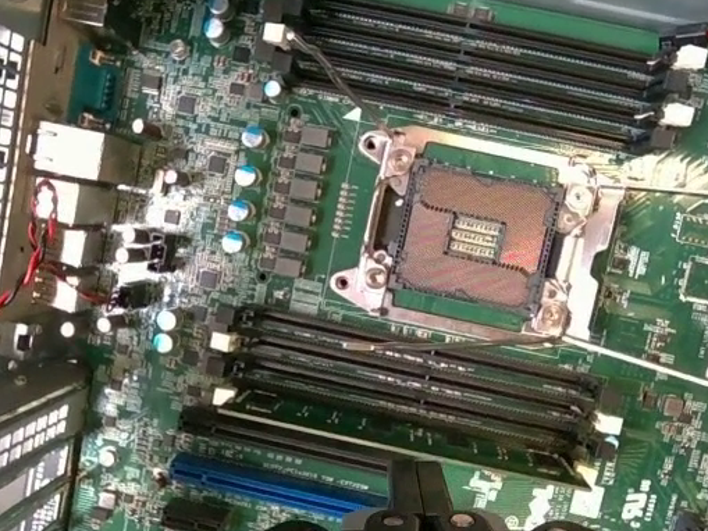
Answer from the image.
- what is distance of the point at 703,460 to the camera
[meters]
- Looks like 0.211m.
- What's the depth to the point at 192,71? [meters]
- The camera is 0.221m from the point at 192,71.
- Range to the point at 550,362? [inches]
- The point at 550,362 sits about 8.4in away.
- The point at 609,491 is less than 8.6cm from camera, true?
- No
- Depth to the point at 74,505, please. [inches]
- The depth is 9.3in.
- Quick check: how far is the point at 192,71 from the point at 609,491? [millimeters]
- roughly 239mm
